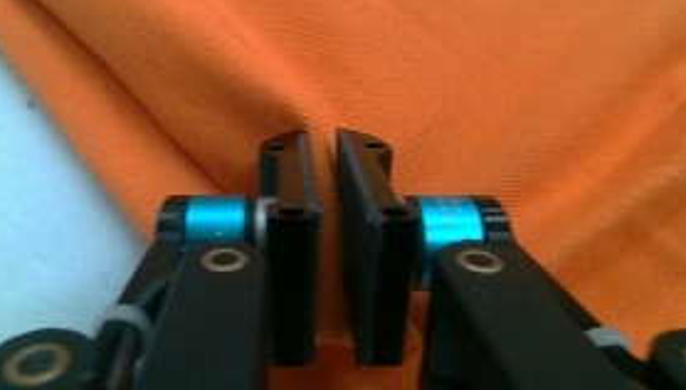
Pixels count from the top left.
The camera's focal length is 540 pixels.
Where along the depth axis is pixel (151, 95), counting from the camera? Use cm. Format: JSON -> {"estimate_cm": 10.7}
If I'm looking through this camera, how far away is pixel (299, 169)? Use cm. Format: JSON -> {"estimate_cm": 8.9}
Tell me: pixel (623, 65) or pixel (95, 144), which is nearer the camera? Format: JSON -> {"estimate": "pixel (95, 144)"}
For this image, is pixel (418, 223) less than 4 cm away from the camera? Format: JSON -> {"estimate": false}
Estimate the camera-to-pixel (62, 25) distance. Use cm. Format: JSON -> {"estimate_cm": 11.8}
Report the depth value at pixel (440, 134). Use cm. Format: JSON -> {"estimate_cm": 12.3}
